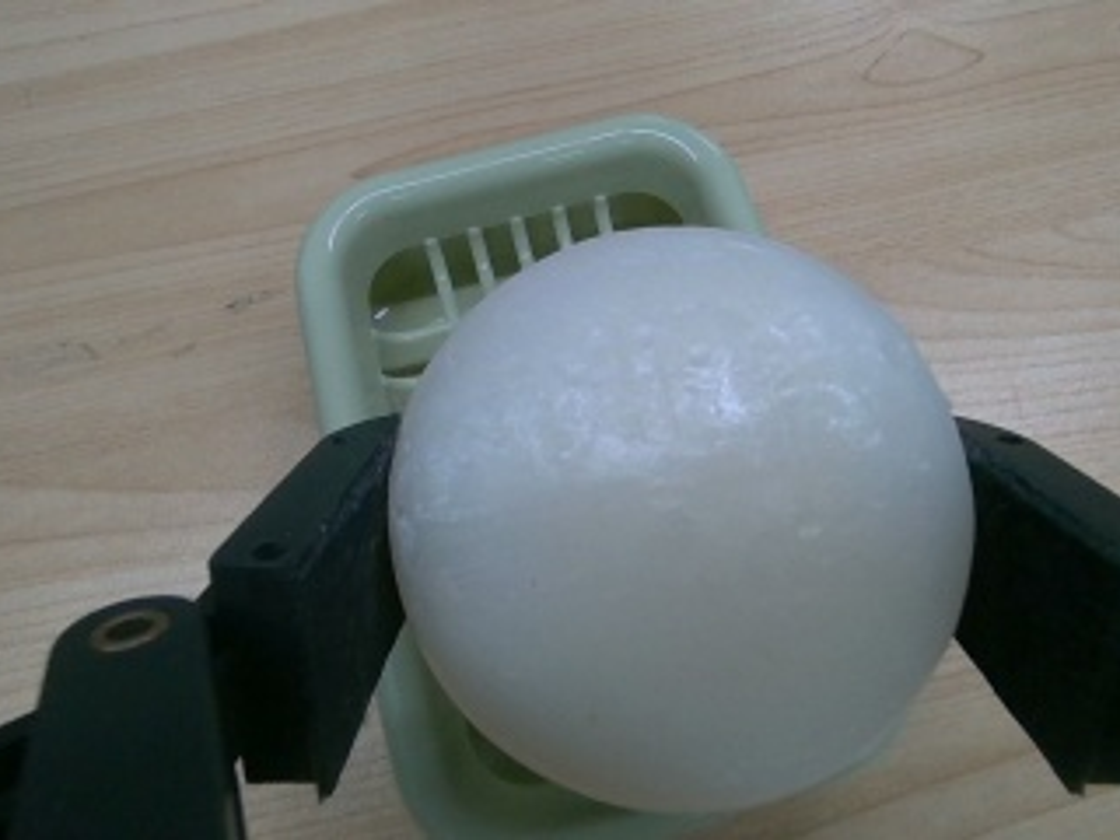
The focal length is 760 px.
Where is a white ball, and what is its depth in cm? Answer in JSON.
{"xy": [680, 509], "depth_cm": 6.9}
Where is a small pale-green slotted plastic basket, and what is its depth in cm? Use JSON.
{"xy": [439, 229], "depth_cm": 14.7}
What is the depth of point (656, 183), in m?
0.148
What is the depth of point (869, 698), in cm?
7.3
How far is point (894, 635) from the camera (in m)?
0.074
